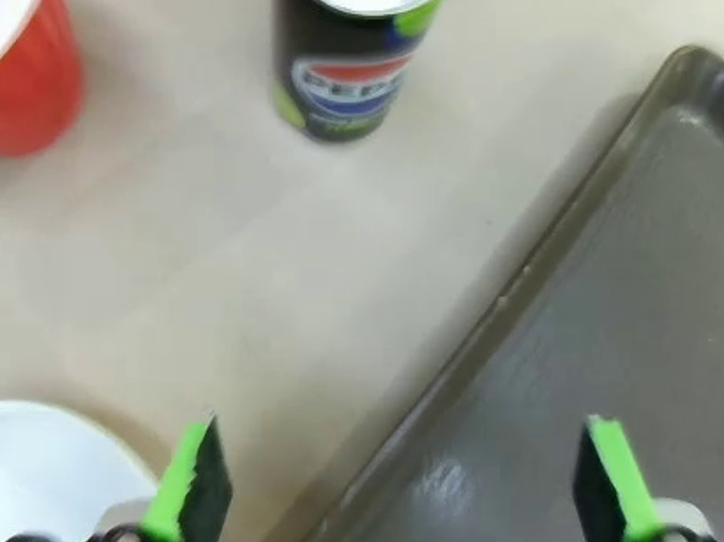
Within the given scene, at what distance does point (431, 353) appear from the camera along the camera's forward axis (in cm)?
26.2

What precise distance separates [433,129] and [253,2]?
0.099 m

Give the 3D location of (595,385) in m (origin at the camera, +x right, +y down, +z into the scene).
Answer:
(0.102, 0.051, 0.266)

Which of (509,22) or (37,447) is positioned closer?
(37,447)

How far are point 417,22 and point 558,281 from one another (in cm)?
14.5

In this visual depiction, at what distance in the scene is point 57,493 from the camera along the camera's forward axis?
0.774 ft

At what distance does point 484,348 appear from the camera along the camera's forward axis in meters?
0.261

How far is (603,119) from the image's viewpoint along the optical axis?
281 millimetres

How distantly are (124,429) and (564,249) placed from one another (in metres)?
0.201

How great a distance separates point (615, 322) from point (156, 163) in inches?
8.28

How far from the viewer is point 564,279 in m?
0.269

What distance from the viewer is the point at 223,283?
0.255 meters

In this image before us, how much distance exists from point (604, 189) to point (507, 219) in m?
0.049

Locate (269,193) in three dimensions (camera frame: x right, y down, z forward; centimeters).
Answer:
(-3.8, -3.2, 26.0)

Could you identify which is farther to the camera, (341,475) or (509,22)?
(509,22)

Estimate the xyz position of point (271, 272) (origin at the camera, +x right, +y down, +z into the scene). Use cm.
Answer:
(-3.7, 0.1, 25.7)

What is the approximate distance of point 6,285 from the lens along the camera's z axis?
0.244 meters

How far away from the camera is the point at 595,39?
11.22 inches

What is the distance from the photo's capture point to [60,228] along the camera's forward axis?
0.249 meters

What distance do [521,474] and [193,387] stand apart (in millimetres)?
142

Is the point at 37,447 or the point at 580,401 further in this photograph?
the point at 580,401
